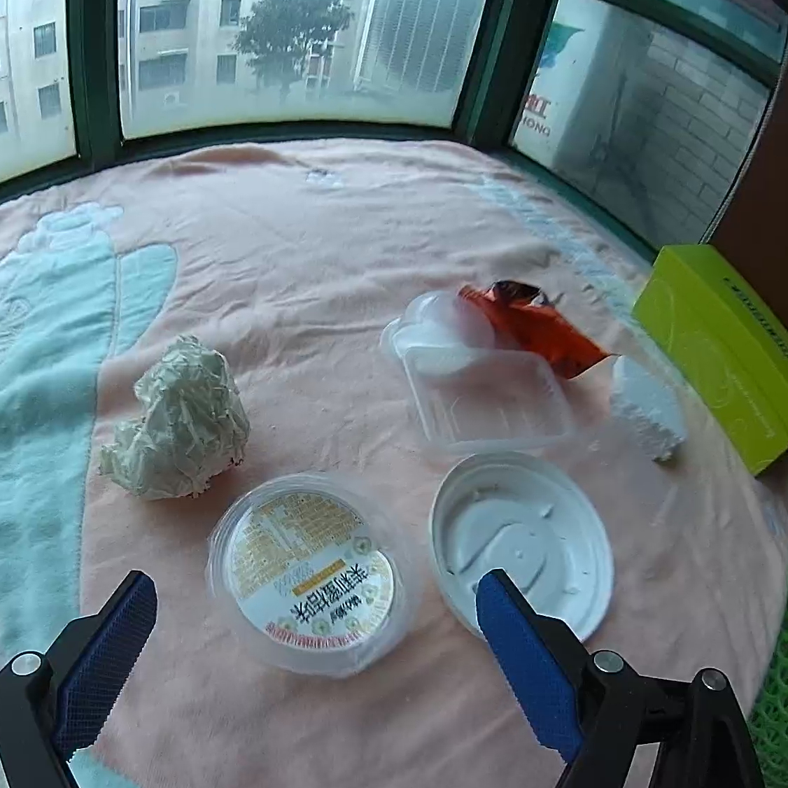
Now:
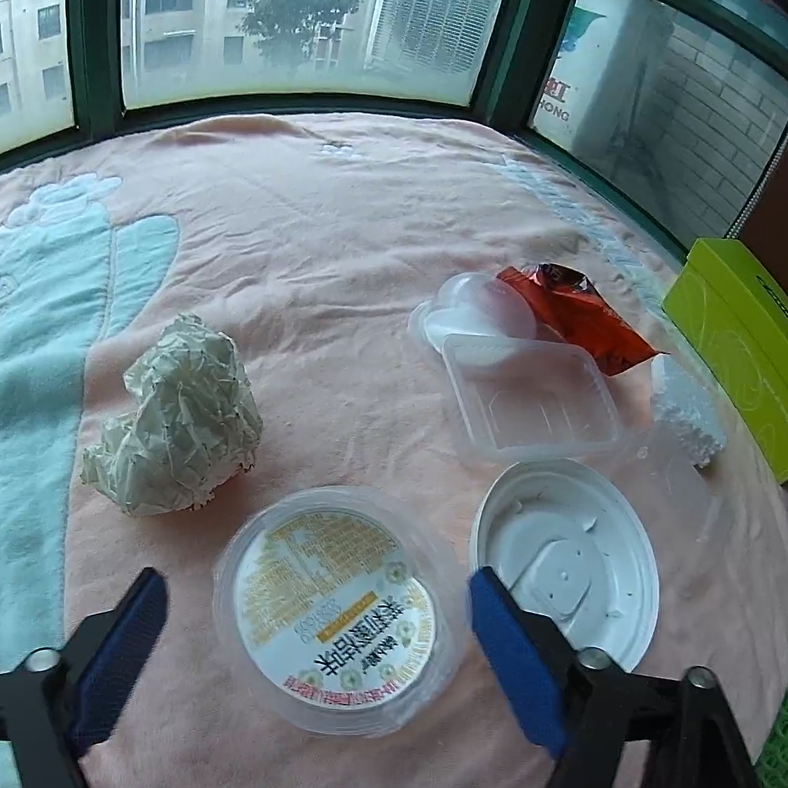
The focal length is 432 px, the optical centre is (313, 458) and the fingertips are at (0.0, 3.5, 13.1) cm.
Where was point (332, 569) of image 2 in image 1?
[306, 540]
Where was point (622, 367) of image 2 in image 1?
[577, 370]
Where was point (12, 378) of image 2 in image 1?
[33, 390]
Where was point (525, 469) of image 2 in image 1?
[480, 461]
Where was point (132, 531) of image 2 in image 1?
[140, 517]
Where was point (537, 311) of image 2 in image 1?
[495, 324]
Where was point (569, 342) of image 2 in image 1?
[526, 350]
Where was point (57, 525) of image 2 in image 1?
[74, 514]
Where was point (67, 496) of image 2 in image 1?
[84, 489]
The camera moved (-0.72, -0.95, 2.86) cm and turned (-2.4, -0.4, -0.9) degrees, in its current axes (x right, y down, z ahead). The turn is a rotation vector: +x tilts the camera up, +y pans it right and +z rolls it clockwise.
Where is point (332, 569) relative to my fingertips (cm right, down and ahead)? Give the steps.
In image 1: (306, 540)
Lens distortion: small
With the camera's turn undone = (306, 540) rotated by (2.4, 0.4, 0.9) degrees = (308, 521)
Disparity in y = 521 − 569 = -48 px
Pixels from centre = 521 − 458 = 63 px
Depth = (focal length × move down − pixels from centre × move ahead) ÷ disparity = (432 × (-0.95) − 63 × 2.86) ÷ (-48) = (-410.4 − 180.18) ÷ (-48) = -590.58 ÷ (-48) = 12.3 cm
Right of the camera ≈ 0.6 cm
Down from the camera ≈ 3.3 cm
Offset = (right, down, depth) − fingertips = (0.6, 3.3, 12.3) − (0.0, 3.5, 13.1) = (0.6, -0.2, -0.8) cm
Would the fingertips close on that exact spot? yes
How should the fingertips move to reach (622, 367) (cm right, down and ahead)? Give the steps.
In image 1: (577, 370)
Lens distortion: too large to triangulate
Depth by eye ≈ 18.2 cm
Right of the camera ≈ 16.4 cm
Down from the camera ≈ -4.8 cm
Offset = (right, down, depth) − fingertips = (16.4, -4.8, 18.2) − (0.0, 3.5, 13.1) = (16.4, -8.3, 5.1) cm
Would the fingertips close on that exact spot? no
